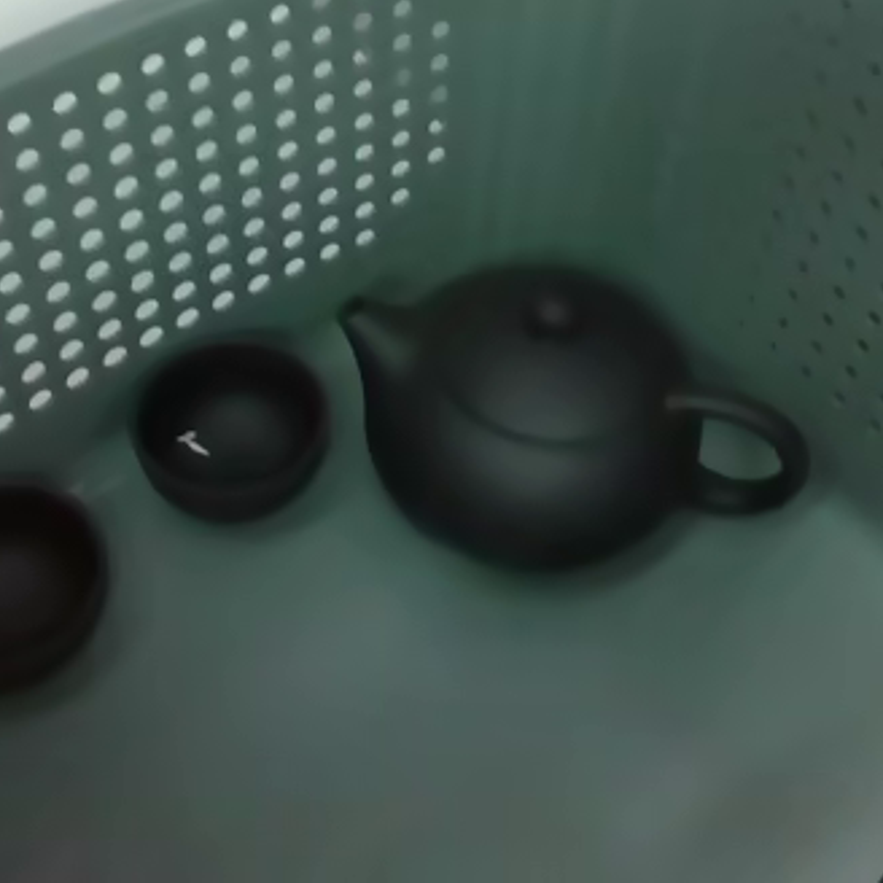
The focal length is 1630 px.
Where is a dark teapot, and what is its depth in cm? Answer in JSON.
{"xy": [537, 413], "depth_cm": 36.4}
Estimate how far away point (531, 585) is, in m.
0.389
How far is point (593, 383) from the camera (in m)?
0.368
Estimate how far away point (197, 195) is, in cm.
36.8
